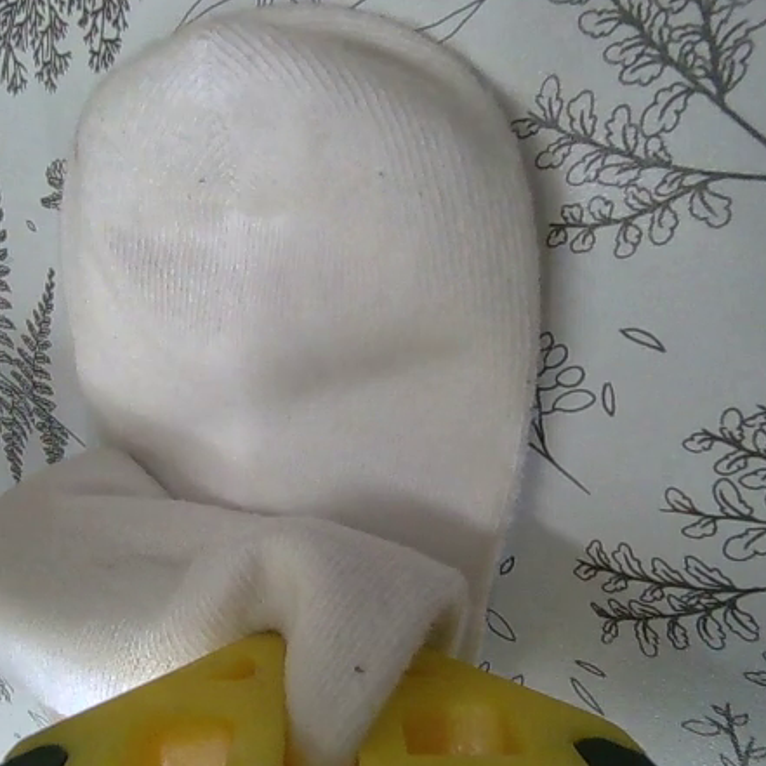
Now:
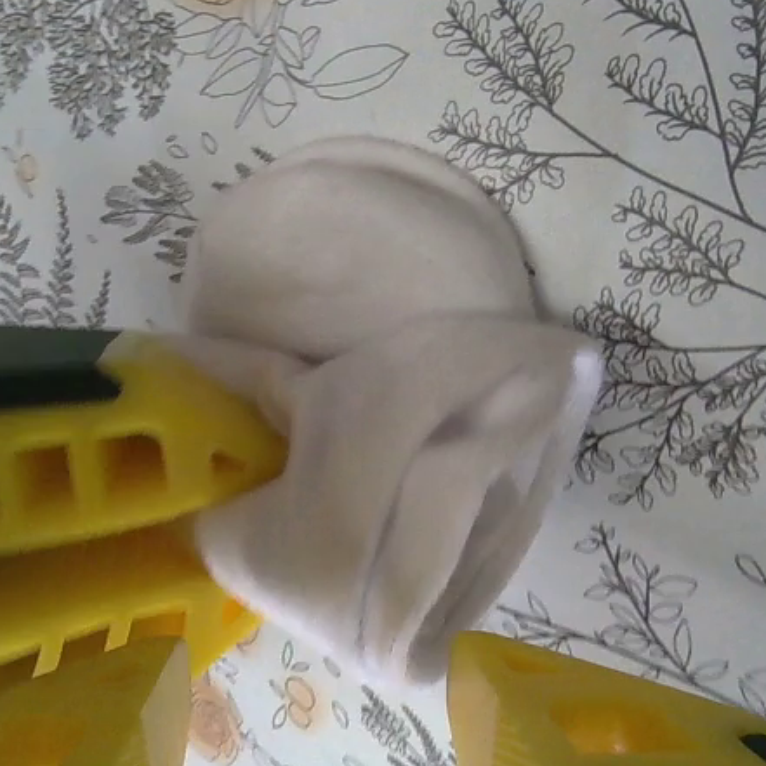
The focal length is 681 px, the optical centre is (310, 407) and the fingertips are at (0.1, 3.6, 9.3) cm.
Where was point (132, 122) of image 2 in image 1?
[79, 73]
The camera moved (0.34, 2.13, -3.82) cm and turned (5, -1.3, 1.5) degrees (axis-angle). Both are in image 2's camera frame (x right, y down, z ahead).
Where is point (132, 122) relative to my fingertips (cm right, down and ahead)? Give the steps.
Same point in image 1: (79, 73)
Lens distortion: small
Without the rotation = (79, 73) rotated by (-5, 1.3, -1.5) degrees = (97, 152)
Disparity in x = 97 - 132 = -35 px
Pixels from centre = 97 - 310 = -213 px
Depth = (focal length * move right - pixels from centre * move ahead) / disparity = (681 * 0.34 - (-213) * (-3.82)) / (-35) = (231.54 - 813.66) / (-35) = -582.12 / (-35) = 16.6 cm
Right of the camera = (x - centre x) * depth / focal length = (132 - 310) * 16.6 / 681 = -4.3 cm
Down from the camera = (y - centre y) * depth / focal length = (122 - 407) * 16.6 / 681 = -6.9 cm
Offset = (right, down, depth) - fingertips = (-4.3, -6.9, 16.6) - (0.1, 3.6, 9.3) = (-4.4, -10.5, 7.3) cm
Is that point where the fingertips would close? no
